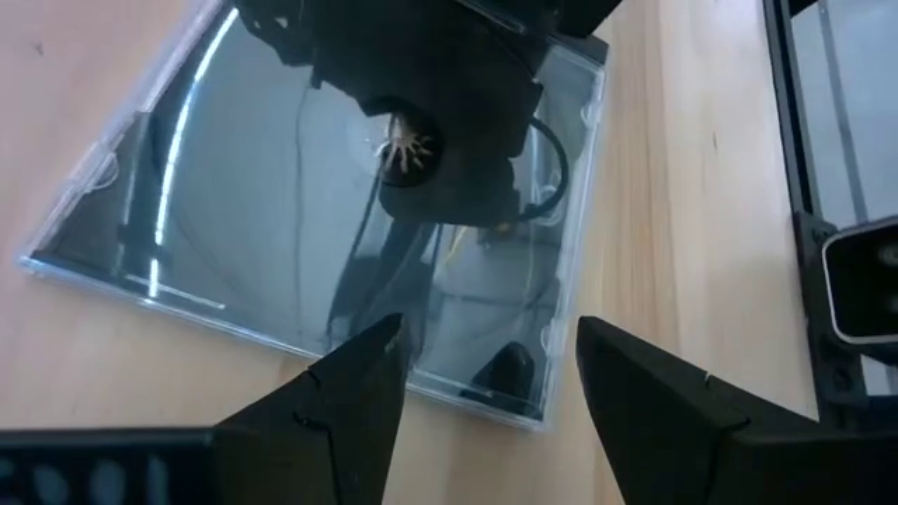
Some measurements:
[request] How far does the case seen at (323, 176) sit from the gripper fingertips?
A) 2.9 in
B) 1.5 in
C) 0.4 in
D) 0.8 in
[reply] A)
